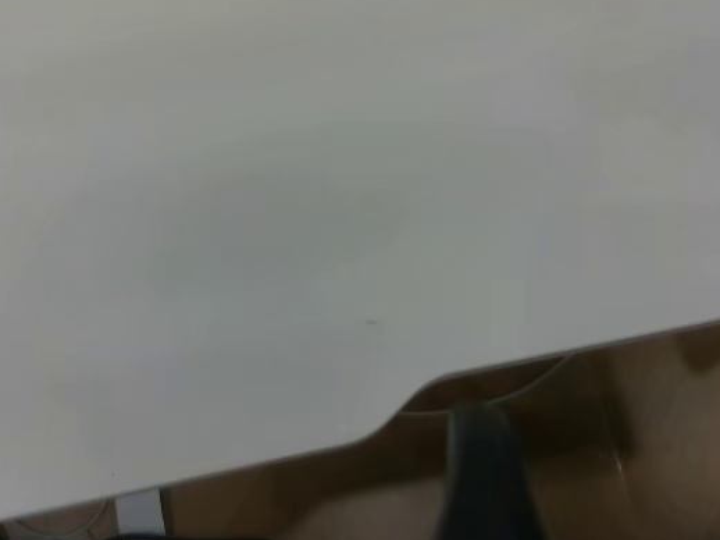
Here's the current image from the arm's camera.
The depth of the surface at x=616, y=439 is 135.1 cm.
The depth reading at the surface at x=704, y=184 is 50.5 cm.
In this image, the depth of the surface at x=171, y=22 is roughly 52.8 cm.
